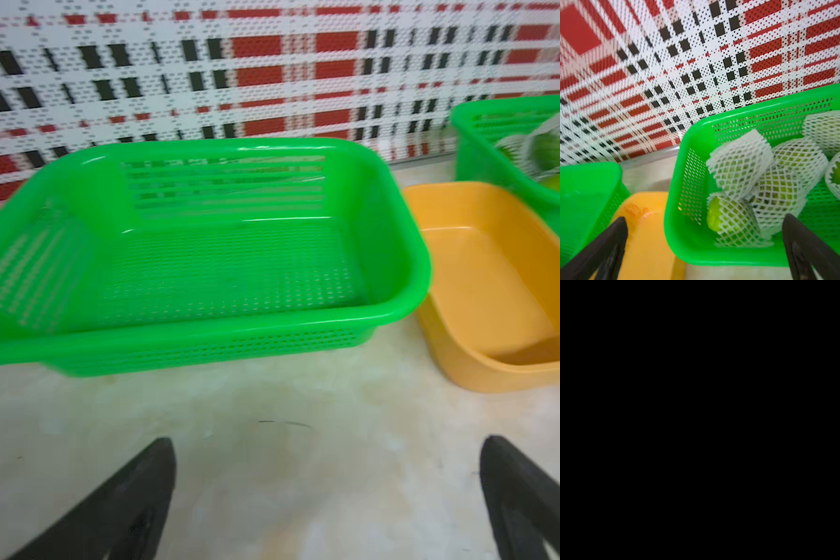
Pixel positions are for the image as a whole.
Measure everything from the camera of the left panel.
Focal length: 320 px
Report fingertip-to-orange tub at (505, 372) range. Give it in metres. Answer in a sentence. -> The orange tub at (505, 372) is 0.203 metres away.
